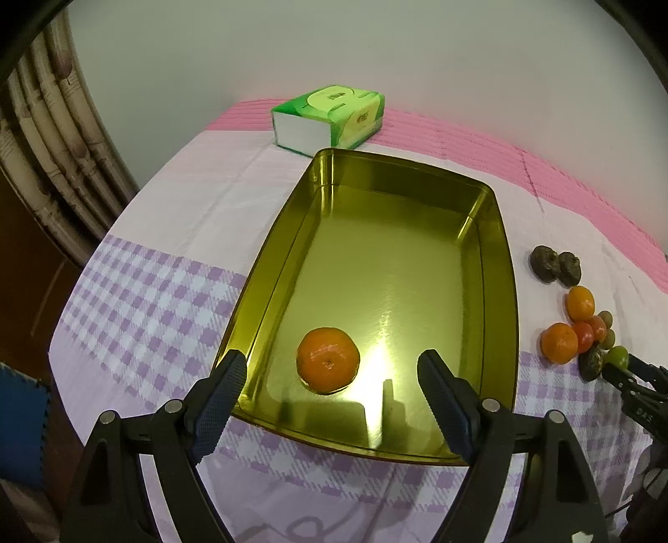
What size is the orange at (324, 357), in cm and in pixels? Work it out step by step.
True size ≈ 4.2 cm
Opposite edges: (307, 332), (345, 387)
Apparent size = √((345 - 307)² + (387 - 332)²) = 67 px
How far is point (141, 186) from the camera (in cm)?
80.0
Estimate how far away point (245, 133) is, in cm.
34.5
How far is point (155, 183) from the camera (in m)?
0.293
